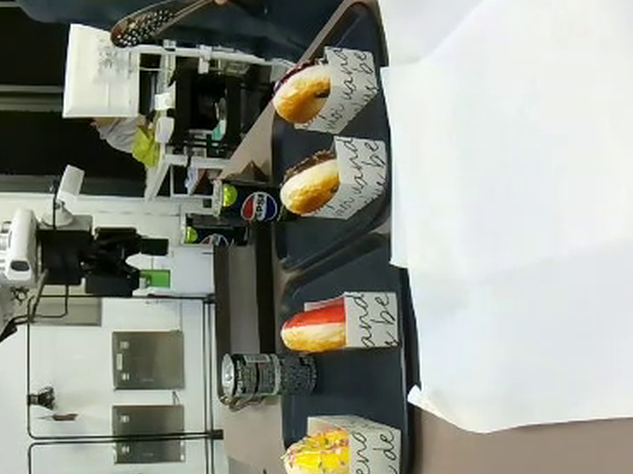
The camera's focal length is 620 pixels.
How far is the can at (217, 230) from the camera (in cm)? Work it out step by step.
Physical span ≈ 11.0 cm
Edges: (183, 230), (248, 230)
Apparent span = 248 − 183 = 65 px
Depth = focal length × physical span / apparent span = 620 × 11.0 / 65 = 104.9 cm
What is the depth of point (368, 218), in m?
0.65
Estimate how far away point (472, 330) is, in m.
0.45
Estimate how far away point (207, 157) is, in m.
2.64
